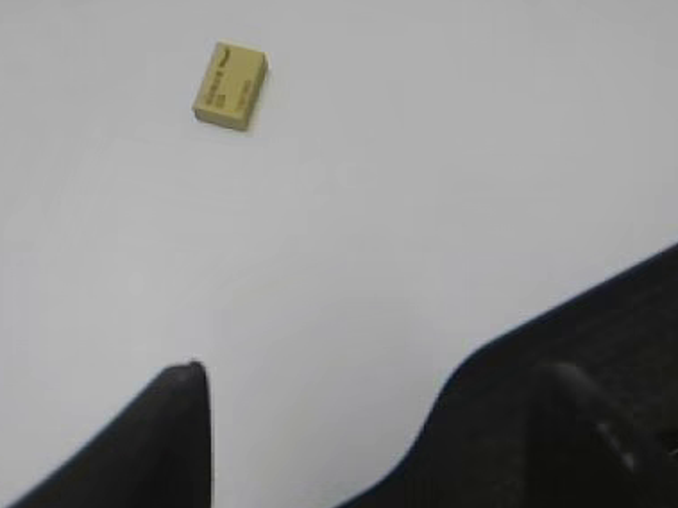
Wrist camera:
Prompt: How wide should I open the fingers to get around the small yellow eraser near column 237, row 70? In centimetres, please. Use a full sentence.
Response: Width-wise, the small yellow eraser near column 237, row 70 comes in at 2.2 cm.

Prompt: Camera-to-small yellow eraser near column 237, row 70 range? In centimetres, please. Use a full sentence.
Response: Relative to the camera, the small yellow eraser near column 237, row 70 sits at a depth of 35.4 cm.

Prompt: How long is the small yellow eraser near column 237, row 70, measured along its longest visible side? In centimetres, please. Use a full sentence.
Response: Measured end to end, the small yellow eraser near column 237, row 70 is approximately 3.4 cm.

